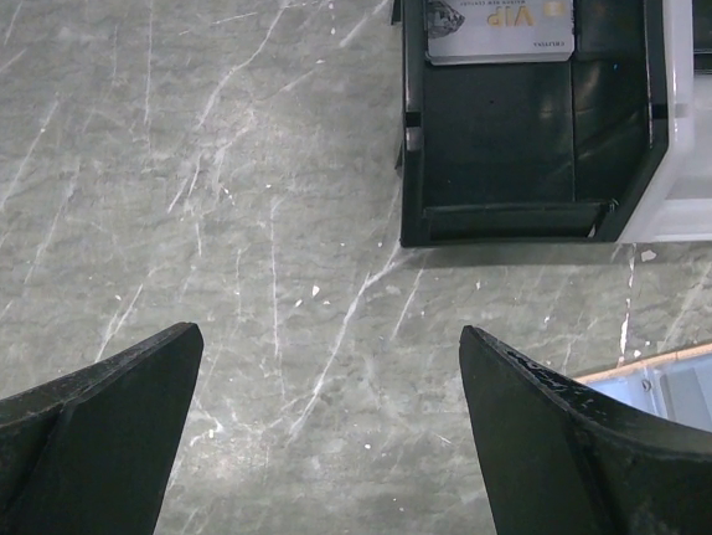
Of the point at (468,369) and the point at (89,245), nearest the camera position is the point at (468,369).
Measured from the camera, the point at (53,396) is 3.5 inches away.
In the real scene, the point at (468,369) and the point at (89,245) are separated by 10.3 inches, point to point.
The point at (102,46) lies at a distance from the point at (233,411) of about 9.8 inches.
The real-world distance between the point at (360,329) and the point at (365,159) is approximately 4.2 inches.
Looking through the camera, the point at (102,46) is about 12.2 inches away.
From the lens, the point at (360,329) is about 11.9 inches away.
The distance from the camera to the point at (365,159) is 12.0 inches.
